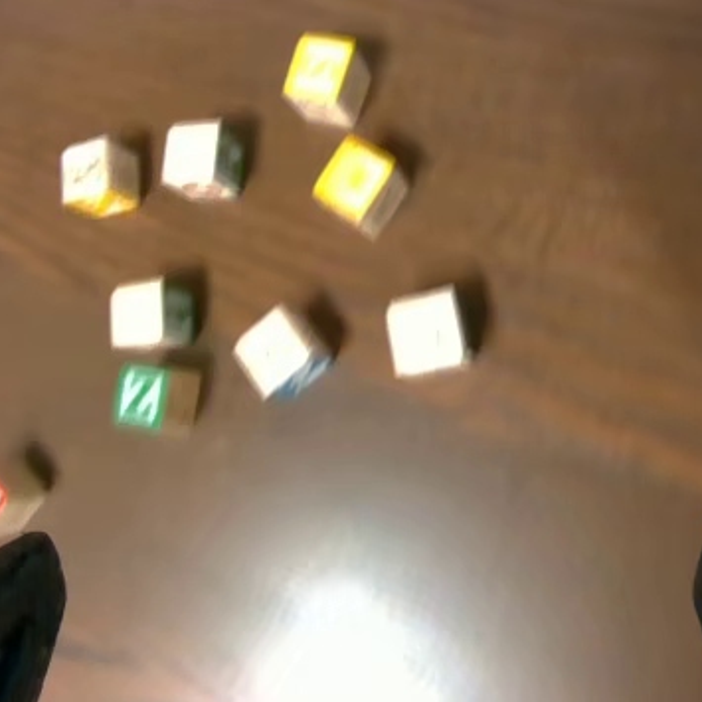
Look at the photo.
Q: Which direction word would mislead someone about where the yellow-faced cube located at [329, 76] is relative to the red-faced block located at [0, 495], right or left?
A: left
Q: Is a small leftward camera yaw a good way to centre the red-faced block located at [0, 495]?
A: yes
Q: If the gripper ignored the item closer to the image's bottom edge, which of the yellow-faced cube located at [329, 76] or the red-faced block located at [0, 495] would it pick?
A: the yellow-faced cube
